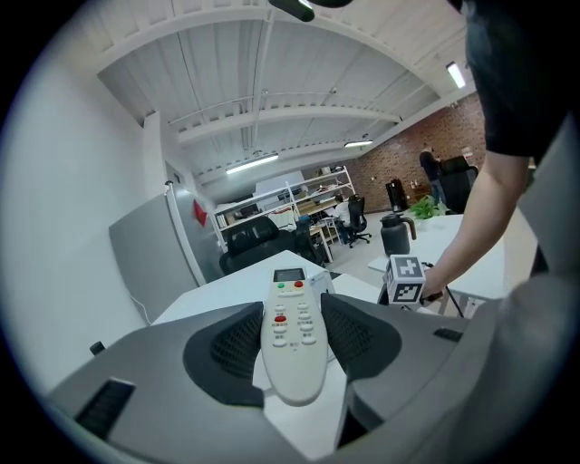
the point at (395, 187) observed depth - 4.05 metres
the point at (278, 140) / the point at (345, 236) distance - 2.87 metres
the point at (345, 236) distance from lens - 3.25 metres
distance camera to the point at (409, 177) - 3.58 metres
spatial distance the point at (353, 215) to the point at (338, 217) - 0.43 metres
